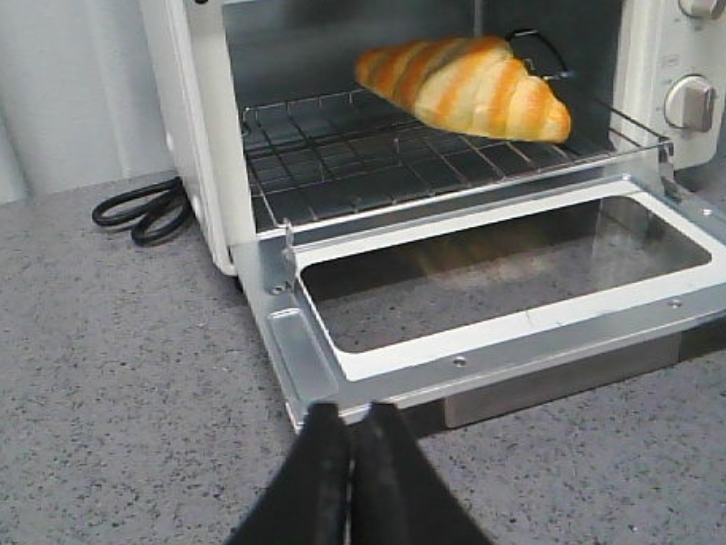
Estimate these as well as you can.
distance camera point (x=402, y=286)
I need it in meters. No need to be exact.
That's 0.49 meters.
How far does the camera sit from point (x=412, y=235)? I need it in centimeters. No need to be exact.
About 47 centimeters from the camera.
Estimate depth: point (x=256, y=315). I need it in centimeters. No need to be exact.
41 centimeters from the camera.
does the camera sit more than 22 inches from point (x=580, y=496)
no
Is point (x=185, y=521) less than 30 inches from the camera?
yes
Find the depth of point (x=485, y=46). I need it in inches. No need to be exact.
Close to 19 inches.
